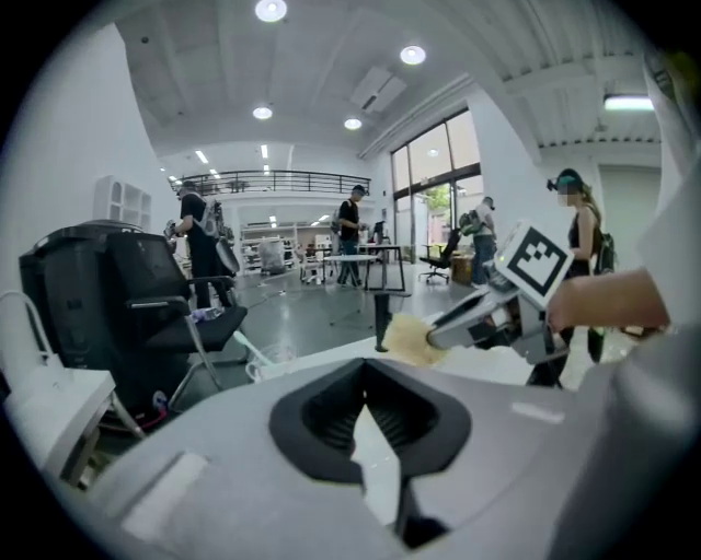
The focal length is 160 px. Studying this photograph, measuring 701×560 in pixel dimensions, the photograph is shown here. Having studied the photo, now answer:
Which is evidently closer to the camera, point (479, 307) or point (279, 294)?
point (479, 307)

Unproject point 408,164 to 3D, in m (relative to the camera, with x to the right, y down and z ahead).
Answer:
(1.728, -3.991, 5.104)

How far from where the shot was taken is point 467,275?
116.63 inches

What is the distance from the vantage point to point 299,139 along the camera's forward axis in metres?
4.826

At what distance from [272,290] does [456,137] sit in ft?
19.756

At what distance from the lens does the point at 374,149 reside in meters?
5.492

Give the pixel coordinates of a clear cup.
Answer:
(274, 358)

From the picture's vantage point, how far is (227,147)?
4019 mm

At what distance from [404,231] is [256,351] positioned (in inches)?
238.56

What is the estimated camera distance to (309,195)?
17.807ft

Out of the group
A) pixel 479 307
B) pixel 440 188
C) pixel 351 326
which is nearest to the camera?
pixel 479 307

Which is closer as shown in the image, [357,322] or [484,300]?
[484,300]

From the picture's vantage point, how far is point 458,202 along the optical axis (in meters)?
3.955

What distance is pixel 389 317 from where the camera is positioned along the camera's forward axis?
45.5 cm

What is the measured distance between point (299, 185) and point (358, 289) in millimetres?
4962

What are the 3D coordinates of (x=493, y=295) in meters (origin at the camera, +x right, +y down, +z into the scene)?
(0.158, 0.023, 0.164)

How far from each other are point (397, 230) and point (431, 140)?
3324 mm

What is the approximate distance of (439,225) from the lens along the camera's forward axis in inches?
184.39
